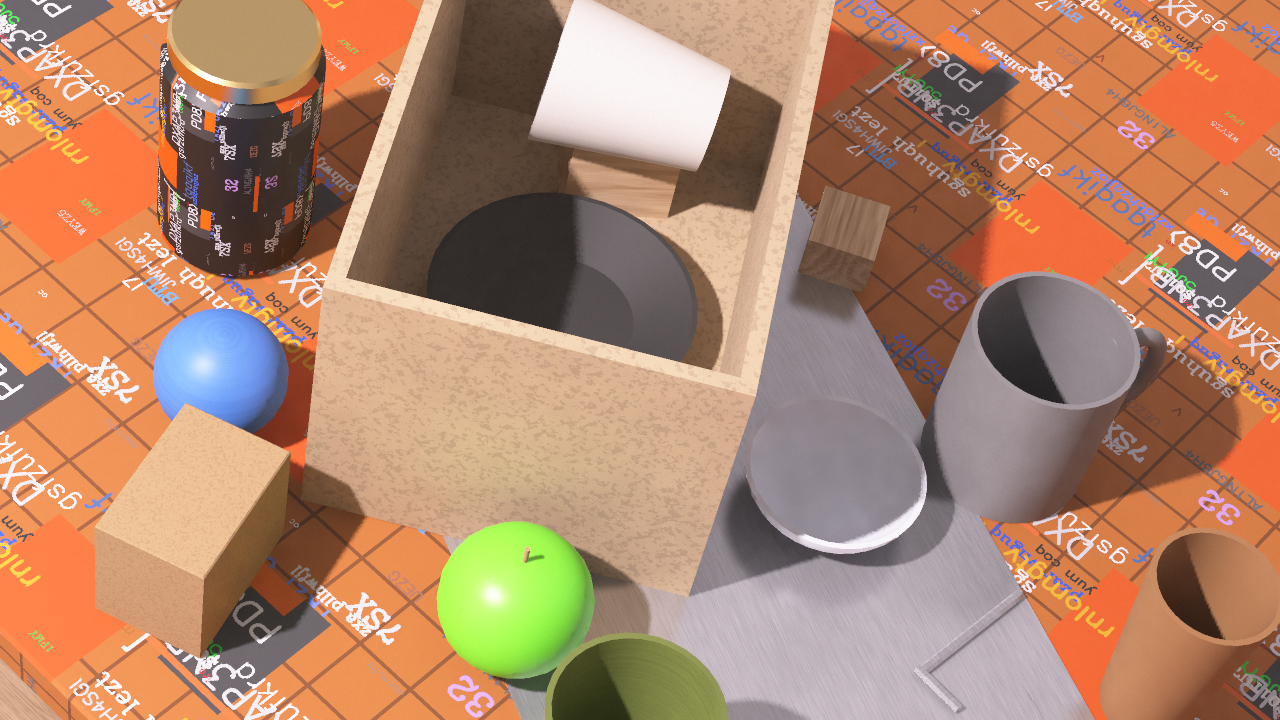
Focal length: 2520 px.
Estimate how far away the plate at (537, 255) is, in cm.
134.4
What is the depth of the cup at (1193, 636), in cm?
116.0
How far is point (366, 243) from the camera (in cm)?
118.3
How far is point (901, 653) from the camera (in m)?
1.26
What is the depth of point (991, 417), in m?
1.27
